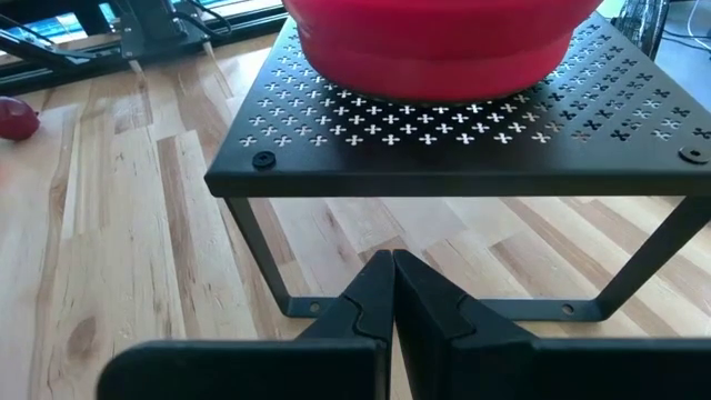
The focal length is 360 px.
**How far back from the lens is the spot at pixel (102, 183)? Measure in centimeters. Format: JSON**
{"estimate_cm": 35.6}

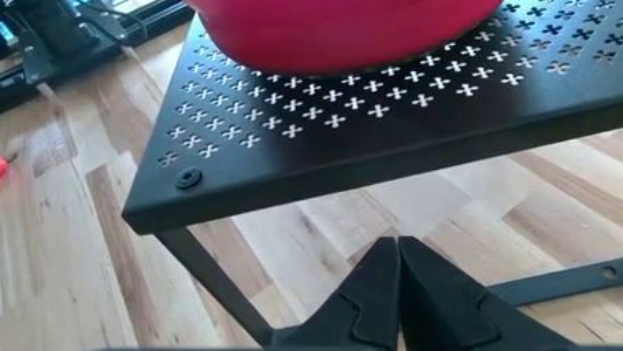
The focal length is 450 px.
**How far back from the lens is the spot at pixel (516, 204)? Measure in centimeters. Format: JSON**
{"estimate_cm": 26.8}

